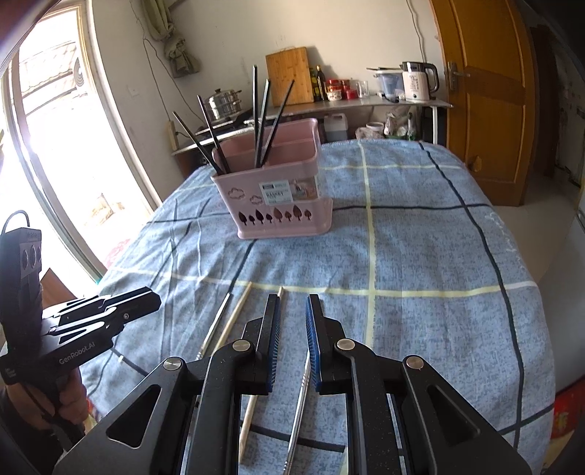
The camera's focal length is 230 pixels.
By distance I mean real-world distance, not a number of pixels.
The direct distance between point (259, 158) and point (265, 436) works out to 29.8 cm.
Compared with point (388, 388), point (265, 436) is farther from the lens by 7.5 cm.
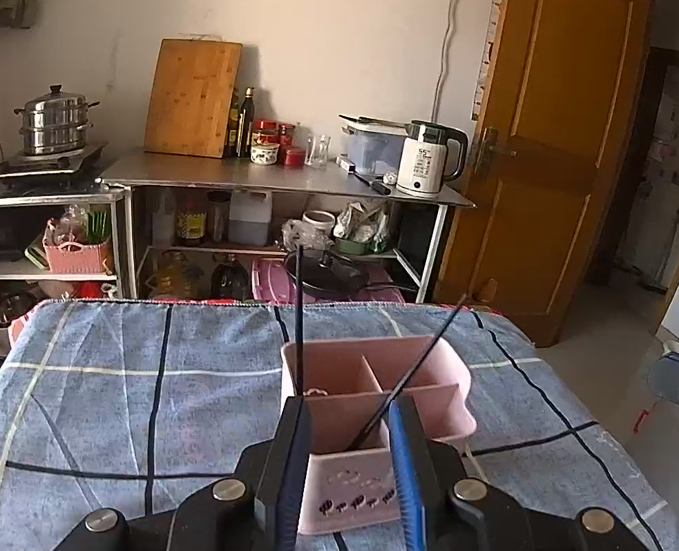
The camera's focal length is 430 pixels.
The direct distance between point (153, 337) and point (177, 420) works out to 16.0 cm.
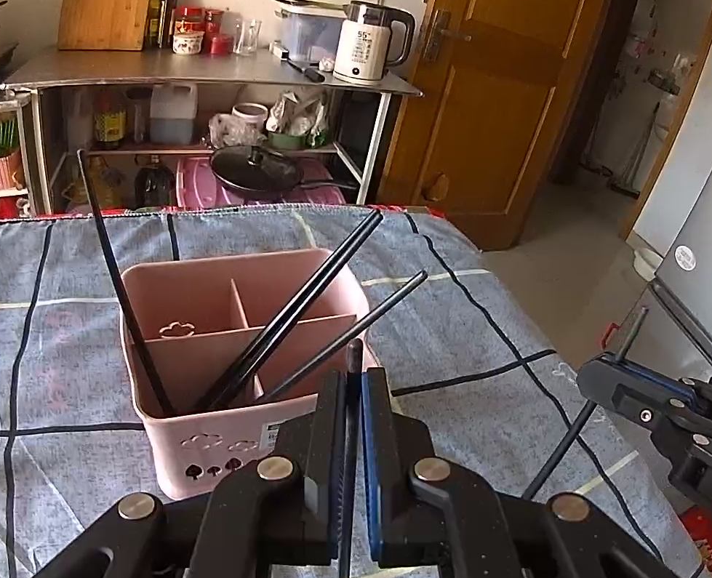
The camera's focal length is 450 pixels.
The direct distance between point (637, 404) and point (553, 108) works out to 177.6 cm.
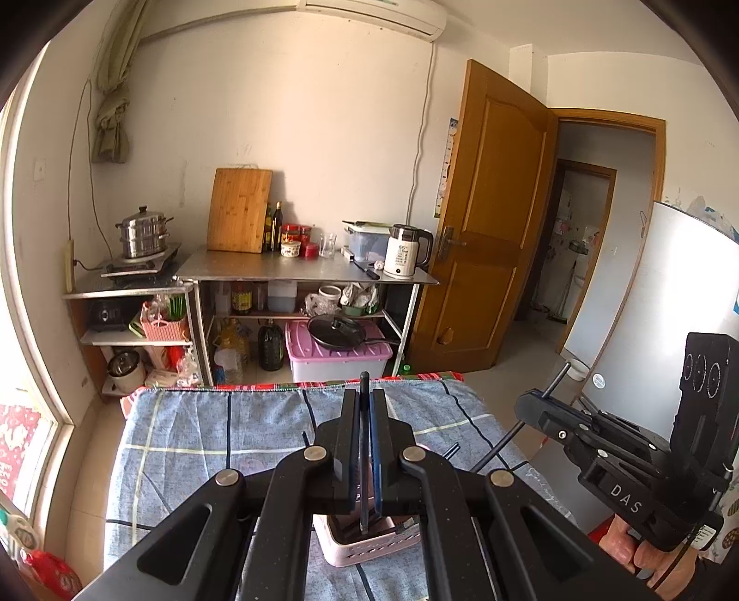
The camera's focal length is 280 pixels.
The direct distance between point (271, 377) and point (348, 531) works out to 140.7 cm.
